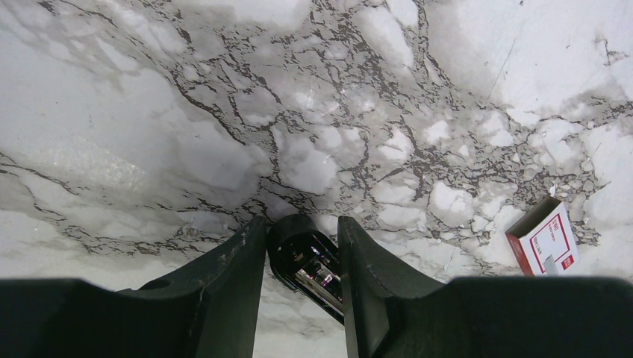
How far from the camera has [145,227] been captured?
0.136 metres

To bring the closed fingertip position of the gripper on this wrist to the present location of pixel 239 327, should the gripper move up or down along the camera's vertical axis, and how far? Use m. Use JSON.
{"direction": "down", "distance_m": 0.022}

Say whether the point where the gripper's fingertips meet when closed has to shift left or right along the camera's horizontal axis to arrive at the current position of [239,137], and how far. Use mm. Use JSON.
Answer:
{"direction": "left", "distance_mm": 27}

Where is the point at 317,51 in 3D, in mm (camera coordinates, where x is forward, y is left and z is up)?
(134, 1, 55)

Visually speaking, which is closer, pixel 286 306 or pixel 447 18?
pixel 447 18

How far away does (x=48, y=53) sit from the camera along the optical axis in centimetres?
10.6

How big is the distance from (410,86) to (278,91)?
0.208ft

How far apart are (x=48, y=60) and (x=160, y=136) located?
0.041m

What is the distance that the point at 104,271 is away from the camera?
0.137m

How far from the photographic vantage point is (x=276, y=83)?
0.436ft

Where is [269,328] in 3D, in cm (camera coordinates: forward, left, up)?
(17.8, 2.8, -8.1)

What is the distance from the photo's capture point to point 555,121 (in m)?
0.193

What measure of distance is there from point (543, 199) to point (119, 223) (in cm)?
24.8

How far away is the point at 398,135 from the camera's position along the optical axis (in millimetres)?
161

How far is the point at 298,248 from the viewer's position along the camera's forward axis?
136 mm

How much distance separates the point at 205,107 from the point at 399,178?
3.98 inches

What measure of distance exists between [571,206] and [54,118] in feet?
0.985

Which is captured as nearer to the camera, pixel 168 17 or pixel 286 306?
pixel 168 17

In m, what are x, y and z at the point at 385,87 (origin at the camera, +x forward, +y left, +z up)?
(0.149, -0.030, 0.044)

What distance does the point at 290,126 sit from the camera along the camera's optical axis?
0.141m

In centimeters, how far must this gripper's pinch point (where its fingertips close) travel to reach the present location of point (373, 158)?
4.7

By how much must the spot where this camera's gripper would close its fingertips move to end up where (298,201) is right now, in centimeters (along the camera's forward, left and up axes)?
(0.6, 0.3, 1.0)

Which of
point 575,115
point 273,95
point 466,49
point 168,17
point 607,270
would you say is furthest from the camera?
point 607,270

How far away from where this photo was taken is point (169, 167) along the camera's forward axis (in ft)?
0.429

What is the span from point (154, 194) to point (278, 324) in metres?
0.098

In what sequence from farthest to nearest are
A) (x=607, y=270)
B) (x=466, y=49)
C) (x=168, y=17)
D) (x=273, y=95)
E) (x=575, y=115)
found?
1. (x=607, y=270)
2. (x=575, y=115)
3. (x=466, y=49)
4. (x=273, y=95)
5. (x=168, y=17)

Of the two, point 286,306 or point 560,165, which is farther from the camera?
point 560,165
